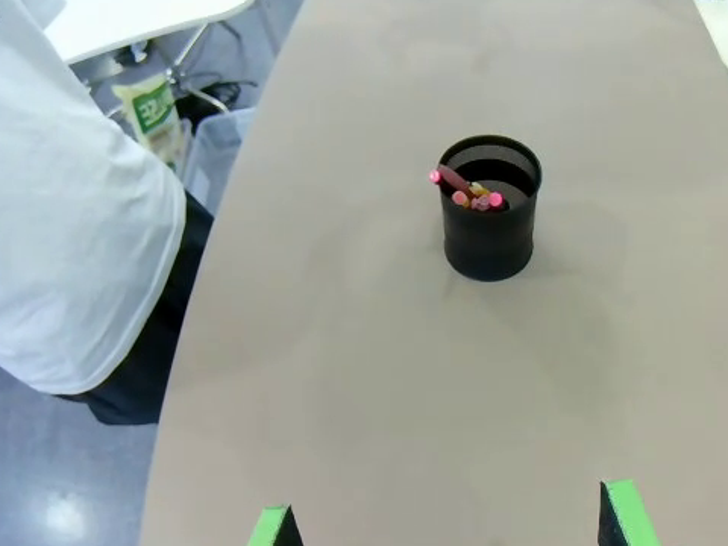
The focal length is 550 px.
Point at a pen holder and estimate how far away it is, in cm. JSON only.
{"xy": [487, 243], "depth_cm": 43.4}
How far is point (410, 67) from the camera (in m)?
0.614
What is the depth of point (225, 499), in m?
0.425
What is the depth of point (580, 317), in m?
0.467
